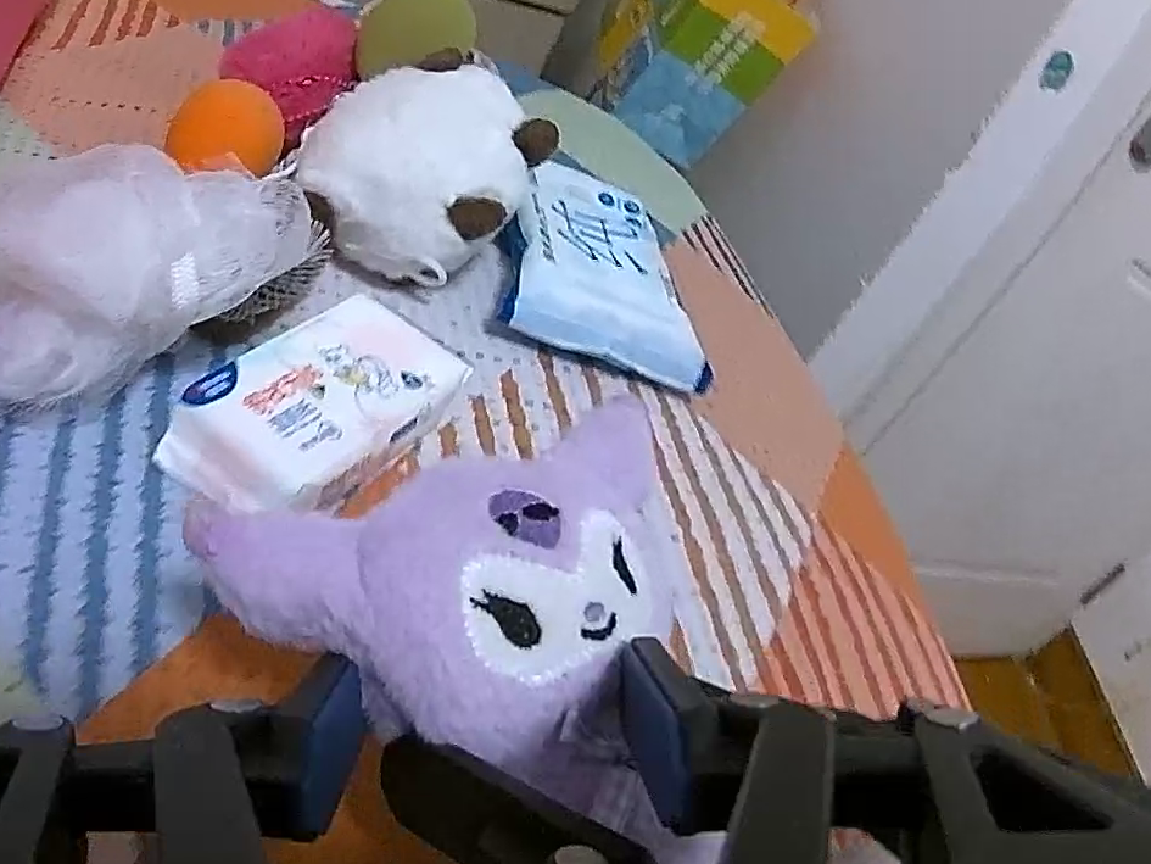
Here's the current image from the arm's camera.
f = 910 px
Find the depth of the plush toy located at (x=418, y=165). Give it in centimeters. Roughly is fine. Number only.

28

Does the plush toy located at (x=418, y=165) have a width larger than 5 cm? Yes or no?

Yes

